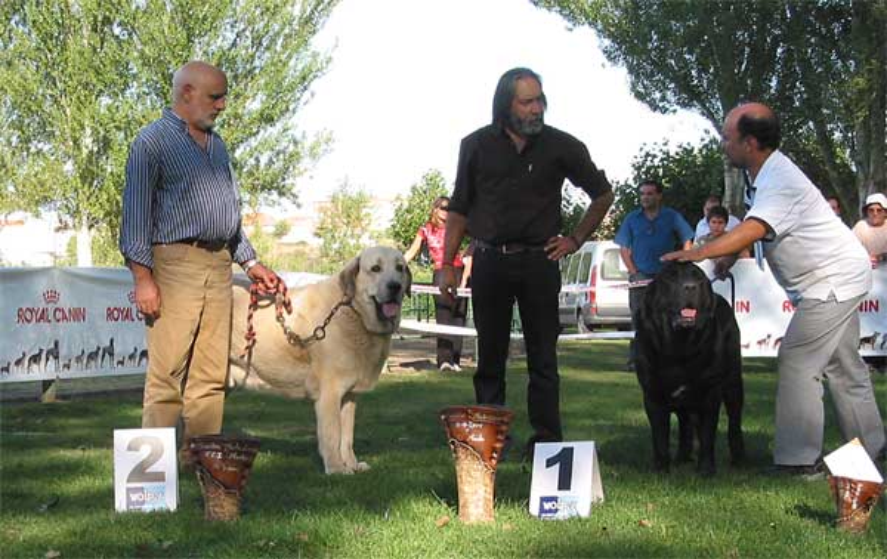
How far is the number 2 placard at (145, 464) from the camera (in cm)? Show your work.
Opposite edges: (145, 428), (145, 512)
Physical size ≈ 37.2 cm
Size in the image = 512 − 428 = 84 px
Focal length ≈ 1030 px
Depth = focal length × physical size / size in the image = 1030 × 37.2 / 84 = 456.1 cm
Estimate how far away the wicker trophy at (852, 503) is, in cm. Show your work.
Opposite edges: (856, 479), (856, 531)
Physical size ≈ 21.0 cm
Size in the image = 531 − 479 = 52 px
Depth = focal length × physical size / size in the image = 1030 × 21.0 / 52 = 416.0 cm
